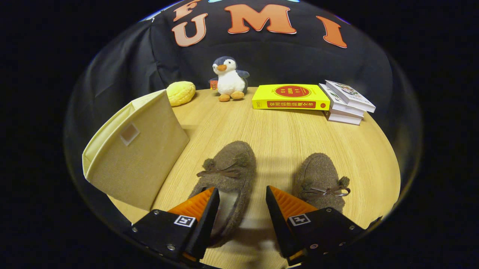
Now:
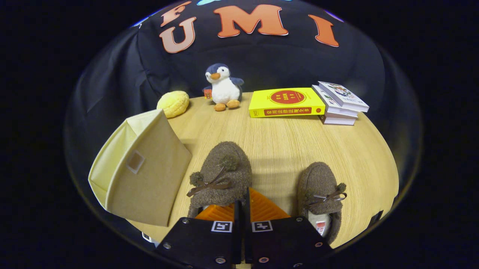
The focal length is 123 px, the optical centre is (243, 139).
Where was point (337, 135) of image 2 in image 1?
[341, 131]
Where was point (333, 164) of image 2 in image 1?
[335, 160]
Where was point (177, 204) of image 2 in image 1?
[165, 186]
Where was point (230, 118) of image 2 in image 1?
[232, 108]
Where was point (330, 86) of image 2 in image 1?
[337, 85]
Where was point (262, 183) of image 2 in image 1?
[258, 172]
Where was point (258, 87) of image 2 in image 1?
[264, 82]
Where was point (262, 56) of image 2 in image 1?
[270, 52]
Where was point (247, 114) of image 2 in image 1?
[250, 105]
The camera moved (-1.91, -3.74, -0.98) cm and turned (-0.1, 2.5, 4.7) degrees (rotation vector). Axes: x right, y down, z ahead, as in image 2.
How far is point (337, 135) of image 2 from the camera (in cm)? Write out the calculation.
Match in image 1: (341, 131)
Lens distortion: too large to triangulate
Depth ≈ 32.1 cm
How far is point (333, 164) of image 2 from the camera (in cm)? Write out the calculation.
Match in image 1: (335, 160)
Lens distortion: too large to triangulate
Depth ≈ 25.5 cm
